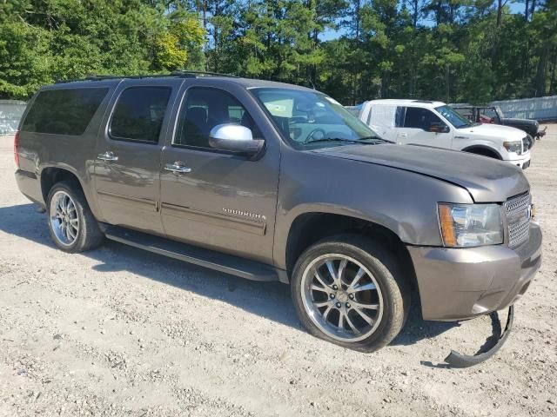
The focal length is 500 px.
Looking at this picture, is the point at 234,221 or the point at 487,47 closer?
the point at 234,221

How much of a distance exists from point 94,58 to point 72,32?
3.34 m

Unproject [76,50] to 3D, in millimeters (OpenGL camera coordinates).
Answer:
(-14165, 11058, -35062)

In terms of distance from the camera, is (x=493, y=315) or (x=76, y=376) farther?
(x=493, y=315)

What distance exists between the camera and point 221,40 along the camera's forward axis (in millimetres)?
53281

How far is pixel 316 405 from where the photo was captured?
290 centimetres

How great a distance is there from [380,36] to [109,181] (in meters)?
47.0

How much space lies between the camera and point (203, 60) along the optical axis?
170ft

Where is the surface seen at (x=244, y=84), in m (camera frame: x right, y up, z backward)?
(-0.28, 1.04, -4.21)

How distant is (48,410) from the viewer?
9.25ft

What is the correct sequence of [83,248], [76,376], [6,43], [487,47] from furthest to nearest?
1. [487,47]
2. [6,43]
3. [83,248]
4. [76,376]

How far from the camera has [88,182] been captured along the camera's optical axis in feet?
17.1

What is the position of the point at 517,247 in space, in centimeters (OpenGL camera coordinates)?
(159, -26, -334)

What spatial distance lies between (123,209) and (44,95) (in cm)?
217

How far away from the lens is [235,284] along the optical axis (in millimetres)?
4758

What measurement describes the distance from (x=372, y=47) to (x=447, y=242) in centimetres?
4981

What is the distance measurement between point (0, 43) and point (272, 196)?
32.2 meters

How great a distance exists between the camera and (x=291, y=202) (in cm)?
365

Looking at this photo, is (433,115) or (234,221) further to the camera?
(433,115)

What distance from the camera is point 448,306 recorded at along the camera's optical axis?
3.21 m

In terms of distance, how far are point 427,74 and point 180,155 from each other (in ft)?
167

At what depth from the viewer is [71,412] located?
2807 mm

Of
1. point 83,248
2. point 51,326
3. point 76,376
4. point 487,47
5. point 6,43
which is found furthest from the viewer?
point 487,47
